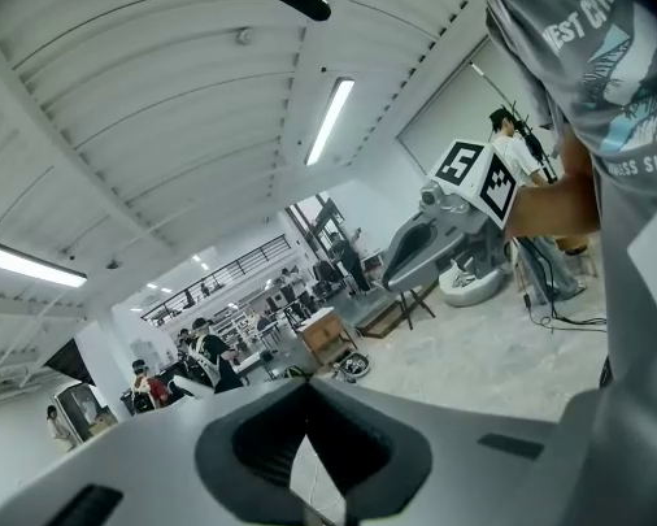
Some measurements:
**Question:** Of point x=174, y=168 and point x=399, y=127, is the latter farther from the camera?
**Answer:** yes

**Question:** What's the depth to point x=346, y=360?
**Answer:** Maybe 2.39 m.

**Question:** Give the depth of point x=291, y=173 relative to the camera.
**Answer:** 3.02 m.

**Question:** Which object lies further away from the lens, point x=287, y=203 or point x=192, y=205?
**Answer:** Farther: point x=287, y=203

**Question:** Could you estimate how far point x=138, y=266 is from the camera?
**Answer:** It's 2.18 m away.

**Question:** What distance is there between point x=287, y=203 and point x=174, y=168?
**Answer:** About 2.02 m, straight-line.

